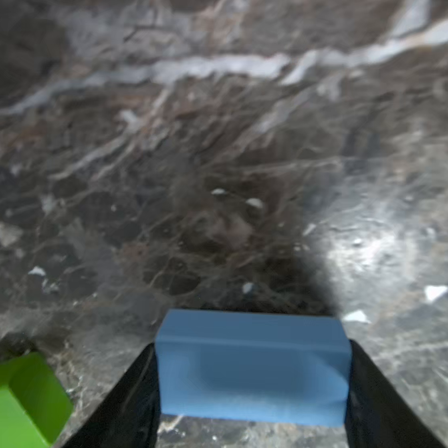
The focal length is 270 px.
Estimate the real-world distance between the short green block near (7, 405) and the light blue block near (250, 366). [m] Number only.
0.088

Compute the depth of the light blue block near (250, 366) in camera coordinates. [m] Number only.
0.078

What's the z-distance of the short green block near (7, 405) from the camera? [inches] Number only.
3.7

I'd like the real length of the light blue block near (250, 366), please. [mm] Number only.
56

